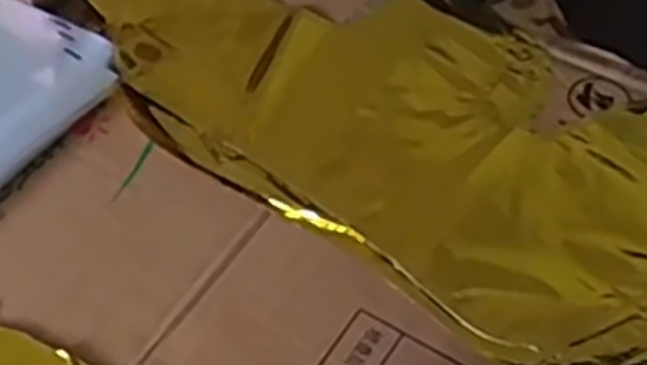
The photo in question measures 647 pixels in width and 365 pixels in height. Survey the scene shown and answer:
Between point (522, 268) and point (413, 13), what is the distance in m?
0.202

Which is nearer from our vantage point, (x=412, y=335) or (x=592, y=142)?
(x=412, y=335)

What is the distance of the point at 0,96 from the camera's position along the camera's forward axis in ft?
1.944

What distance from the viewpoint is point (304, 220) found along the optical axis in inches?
21.46

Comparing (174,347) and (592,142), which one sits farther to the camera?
(592,142)

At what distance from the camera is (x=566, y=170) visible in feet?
1.926

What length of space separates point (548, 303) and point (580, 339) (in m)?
0.025

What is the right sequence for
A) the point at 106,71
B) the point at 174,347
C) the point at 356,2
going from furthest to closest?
the point at 356,2 → the point at 106,71 → the point at 174,347

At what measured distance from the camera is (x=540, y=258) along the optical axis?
540 mm

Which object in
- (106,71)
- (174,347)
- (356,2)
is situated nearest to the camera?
(174,347)

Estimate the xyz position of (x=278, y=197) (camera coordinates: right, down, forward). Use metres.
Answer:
(-0.025, 0.008, 0.554)

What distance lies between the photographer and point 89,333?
0.500m

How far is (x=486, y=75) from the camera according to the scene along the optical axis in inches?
24.72

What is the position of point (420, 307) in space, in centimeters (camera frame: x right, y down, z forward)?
(5.1, 6.5, 51.3)

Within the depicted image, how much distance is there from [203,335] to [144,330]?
0.103 ft

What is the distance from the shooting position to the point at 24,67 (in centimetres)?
60.4

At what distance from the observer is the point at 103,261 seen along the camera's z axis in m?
0.528

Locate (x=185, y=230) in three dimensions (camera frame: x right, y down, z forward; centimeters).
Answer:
(-7.7, 2.7, 54.0)

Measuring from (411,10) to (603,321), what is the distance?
251 mm

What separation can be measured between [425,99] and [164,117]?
0.164 m

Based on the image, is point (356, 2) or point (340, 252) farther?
point (356, 2)

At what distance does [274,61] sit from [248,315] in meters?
0.200

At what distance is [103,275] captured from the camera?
0.521 meters
